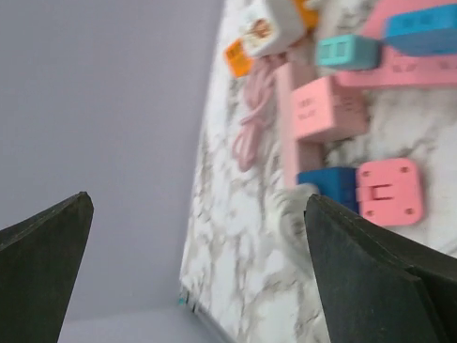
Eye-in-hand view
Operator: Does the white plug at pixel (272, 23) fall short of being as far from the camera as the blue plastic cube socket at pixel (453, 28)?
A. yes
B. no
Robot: B
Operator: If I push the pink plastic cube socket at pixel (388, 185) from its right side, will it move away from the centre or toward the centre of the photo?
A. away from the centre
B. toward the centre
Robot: B
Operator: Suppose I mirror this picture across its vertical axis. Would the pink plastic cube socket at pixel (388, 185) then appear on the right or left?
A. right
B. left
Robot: B
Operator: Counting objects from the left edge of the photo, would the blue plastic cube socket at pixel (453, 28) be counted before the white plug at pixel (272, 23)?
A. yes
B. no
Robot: B
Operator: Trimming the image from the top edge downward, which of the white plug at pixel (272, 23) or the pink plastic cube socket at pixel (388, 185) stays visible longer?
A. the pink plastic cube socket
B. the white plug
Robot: A
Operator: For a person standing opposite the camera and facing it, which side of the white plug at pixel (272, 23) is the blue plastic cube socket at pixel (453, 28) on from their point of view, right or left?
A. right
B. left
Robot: B
